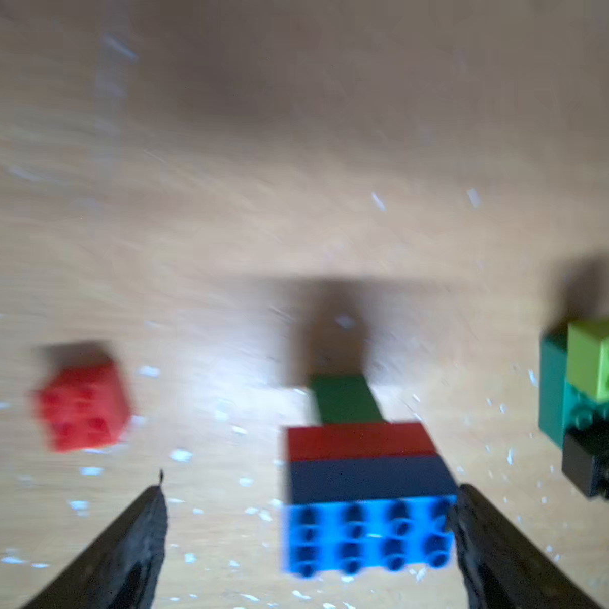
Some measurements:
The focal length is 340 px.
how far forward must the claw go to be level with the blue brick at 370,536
Around 0.011 metres.

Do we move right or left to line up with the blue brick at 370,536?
Right.

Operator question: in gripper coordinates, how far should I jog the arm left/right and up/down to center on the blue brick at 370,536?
Right 0.024 metres; down 0.033 metres.

